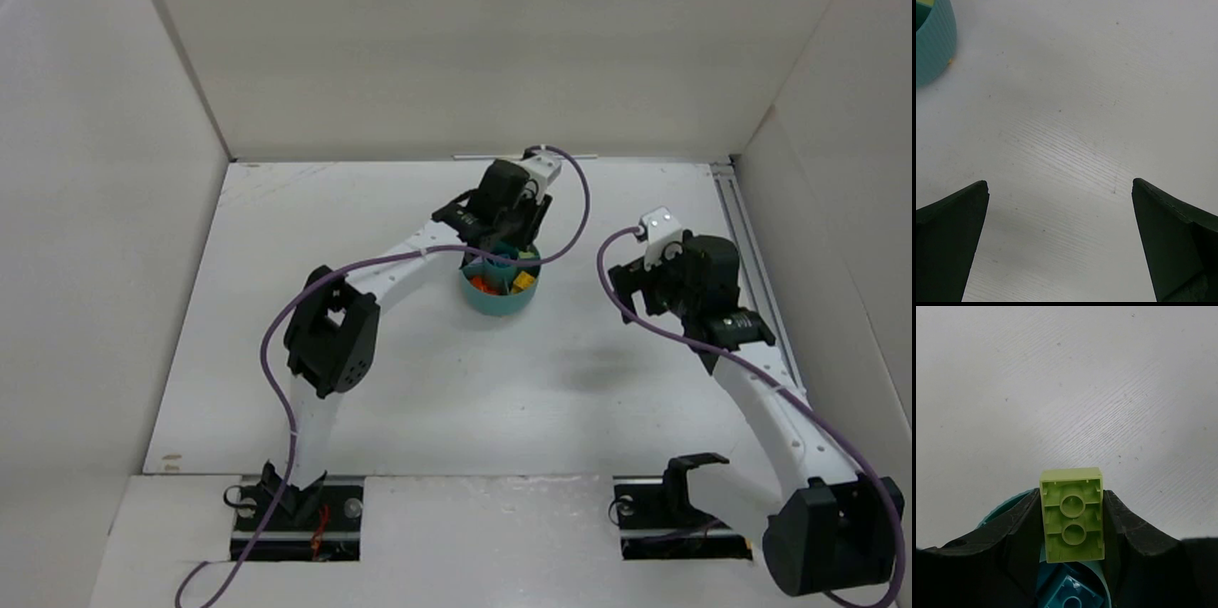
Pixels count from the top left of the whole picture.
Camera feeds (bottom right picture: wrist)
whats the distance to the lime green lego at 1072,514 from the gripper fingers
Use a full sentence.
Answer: The lime green lego at 1072,514 sits 2.0 centimetres from the gripper's fingertips.
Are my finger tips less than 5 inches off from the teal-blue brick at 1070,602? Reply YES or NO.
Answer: YES
